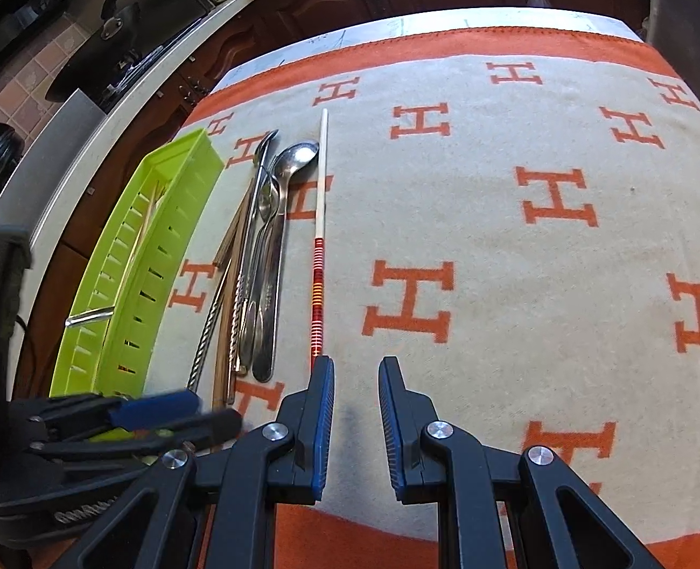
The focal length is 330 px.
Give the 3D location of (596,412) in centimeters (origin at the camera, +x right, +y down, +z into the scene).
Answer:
(11.5, 6.0, 11.4)

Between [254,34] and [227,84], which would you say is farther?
[254,34]

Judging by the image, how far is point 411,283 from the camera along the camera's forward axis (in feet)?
0.591

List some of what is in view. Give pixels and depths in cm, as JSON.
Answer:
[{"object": "desk", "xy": [446, 21], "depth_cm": 31.9}]

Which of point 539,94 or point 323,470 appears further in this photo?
point 539,94

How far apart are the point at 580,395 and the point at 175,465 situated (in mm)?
161

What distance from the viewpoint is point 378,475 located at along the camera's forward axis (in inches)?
5.55

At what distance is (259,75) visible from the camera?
40.6cm

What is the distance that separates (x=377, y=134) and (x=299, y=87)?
0.166 metres

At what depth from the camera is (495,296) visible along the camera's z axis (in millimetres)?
159

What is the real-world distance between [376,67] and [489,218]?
0.781 ft

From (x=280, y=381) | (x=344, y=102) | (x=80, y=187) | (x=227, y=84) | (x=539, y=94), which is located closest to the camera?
(x=280, y=381)

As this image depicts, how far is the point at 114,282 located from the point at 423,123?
1.128 feet

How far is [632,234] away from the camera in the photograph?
13.8 cm

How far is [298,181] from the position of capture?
25.3 cm

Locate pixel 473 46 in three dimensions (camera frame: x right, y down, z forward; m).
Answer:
(0.130, -0.253, 0.265)

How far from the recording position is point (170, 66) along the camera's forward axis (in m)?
0.482

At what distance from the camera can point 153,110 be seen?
0.486 metres
